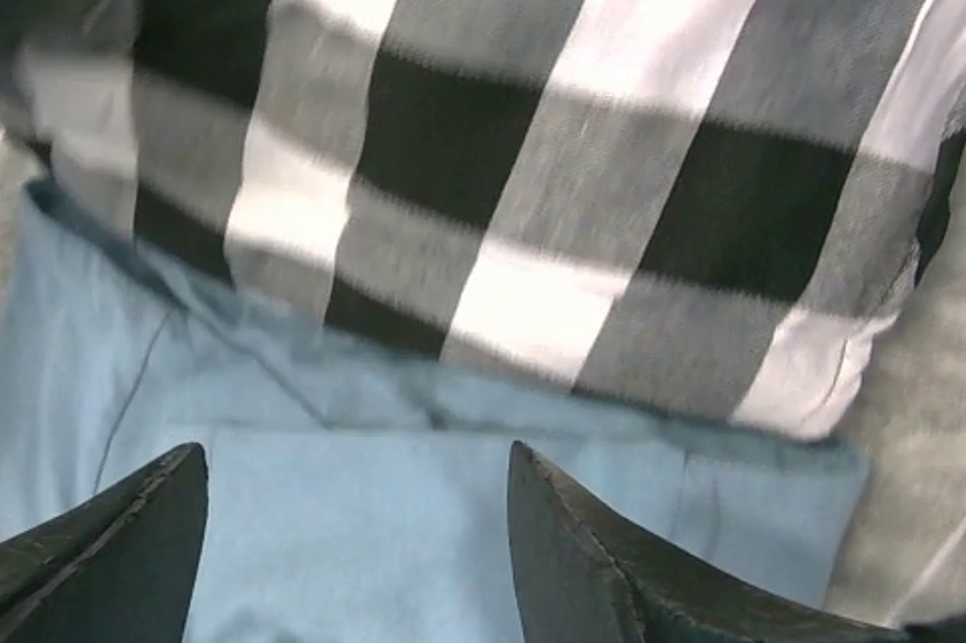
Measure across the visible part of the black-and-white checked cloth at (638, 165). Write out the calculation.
Real span ≈ 28.3 cm
Edges: (53, 165), (956, 165)
Apparent span = 956 - 53 = 903 px
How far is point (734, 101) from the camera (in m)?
0.18
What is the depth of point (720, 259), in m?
0.19
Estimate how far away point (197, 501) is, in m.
0.14
